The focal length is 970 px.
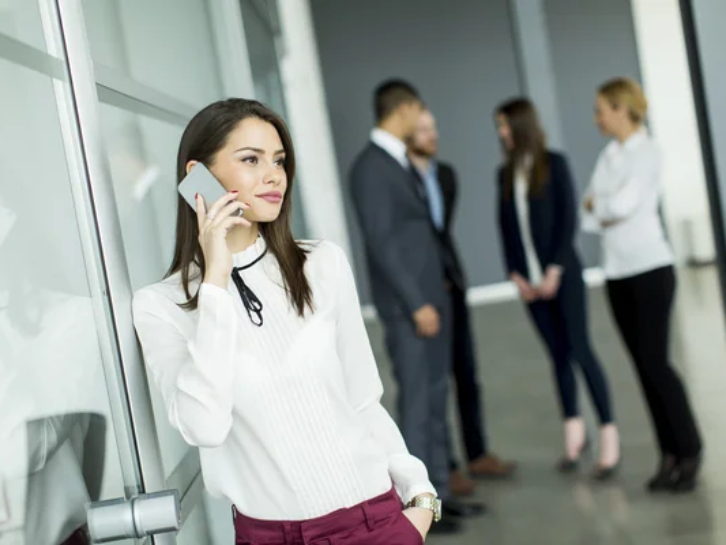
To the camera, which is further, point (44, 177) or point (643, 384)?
point (643, 384)

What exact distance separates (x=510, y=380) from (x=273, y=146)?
6.27m

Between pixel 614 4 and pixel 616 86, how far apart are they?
781 cm

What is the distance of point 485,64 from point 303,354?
421 inches

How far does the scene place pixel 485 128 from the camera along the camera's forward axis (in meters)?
11.9

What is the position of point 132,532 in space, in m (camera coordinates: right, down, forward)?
(-0.35, 0.39, 1.47)

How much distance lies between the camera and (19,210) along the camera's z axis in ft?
4.52

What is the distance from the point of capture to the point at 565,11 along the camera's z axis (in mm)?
11875

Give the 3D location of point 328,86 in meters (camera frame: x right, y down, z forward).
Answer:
(-0.42, -2.31, 12.06)

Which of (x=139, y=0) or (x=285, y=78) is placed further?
(x=285, y=78)

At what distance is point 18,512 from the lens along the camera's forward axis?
129cm

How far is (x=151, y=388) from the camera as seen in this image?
1.99 m

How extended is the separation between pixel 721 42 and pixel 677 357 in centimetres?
389

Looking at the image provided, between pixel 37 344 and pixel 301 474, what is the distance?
536 mm

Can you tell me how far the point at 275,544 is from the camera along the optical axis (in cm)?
170

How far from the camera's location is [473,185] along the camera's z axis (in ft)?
39.3

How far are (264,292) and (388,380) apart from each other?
6.77m

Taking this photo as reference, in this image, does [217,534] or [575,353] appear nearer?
[217,534]

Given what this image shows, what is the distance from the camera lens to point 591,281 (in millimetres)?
12014

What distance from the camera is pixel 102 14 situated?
205 cm

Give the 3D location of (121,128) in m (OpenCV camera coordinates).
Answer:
(-0.51, -0.30, 2.06)

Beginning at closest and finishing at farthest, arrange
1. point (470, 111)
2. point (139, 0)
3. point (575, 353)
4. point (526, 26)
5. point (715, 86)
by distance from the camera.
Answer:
point (139, 0)
point (715, 86)
point (575, 353)
point (526, 26)
point (470, 111)

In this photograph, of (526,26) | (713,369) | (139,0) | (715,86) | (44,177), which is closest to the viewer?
(44,177)
